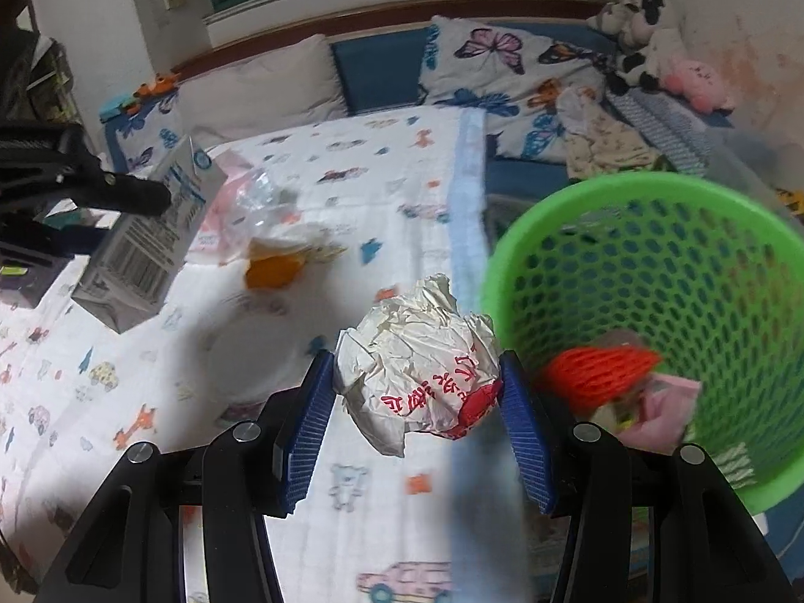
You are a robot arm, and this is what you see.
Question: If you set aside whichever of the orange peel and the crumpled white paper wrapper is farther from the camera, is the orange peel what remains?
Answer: no

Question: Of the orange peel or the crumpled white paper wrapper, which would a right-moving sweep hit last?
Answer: the crumpled white paper wrapper

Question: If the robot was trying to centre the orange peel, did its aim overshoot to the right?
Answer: yes

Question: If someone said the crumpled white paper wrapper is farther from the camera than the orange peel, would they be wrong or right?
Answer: wrong

